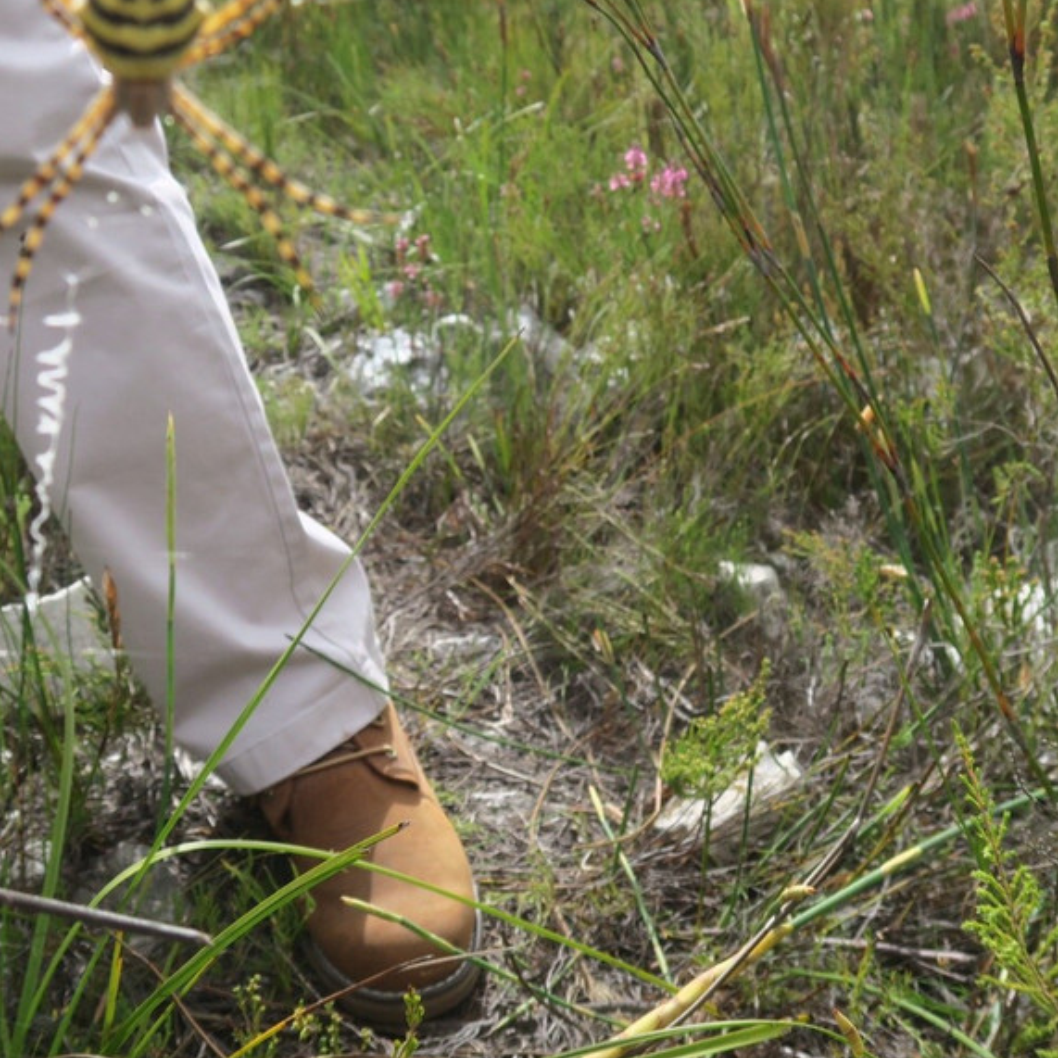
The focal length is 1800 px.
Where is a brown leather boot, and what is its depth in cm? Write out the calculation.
Position in the image: (415, 851)
Endpoints: (349, 742), (404, 1027)
Apparent size = √((404 − 349)² + (1027 − 742)²) = 290 px
Real size ≈ 15.9 cm
Distance = focal length × real size ÷ apparent size = 1800 × 15.9 ÷ 290 = 98.7 cm
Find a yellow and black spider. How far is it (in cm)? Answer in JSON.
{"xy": [145, 65], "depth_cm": 24.4}
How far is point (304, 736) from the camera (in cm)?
97.7
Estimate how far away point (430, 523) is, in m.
1.315
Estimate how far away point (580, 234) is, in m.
1.223
